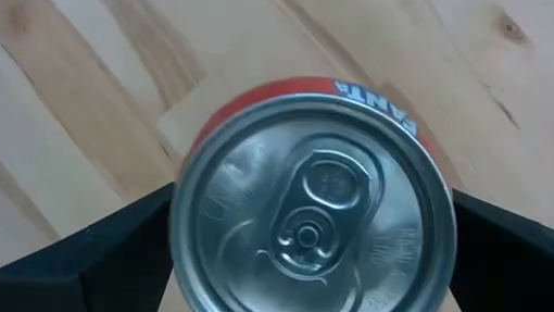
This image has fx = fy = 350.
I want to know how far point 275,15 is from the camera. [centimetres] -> About 19.0 centimetres from the camera.
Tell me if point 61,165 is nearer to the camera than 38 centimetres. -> yes
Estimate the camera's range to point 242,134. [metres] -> About 0.069 metres.
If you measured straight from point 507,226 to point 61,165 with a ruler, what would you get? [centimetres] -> Close to 21.9 centimetres.
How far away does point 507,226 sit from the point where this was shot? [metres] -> 0.075 metres from the camera.
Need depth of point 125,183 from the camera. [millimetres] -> Roughly 203 millimetres.
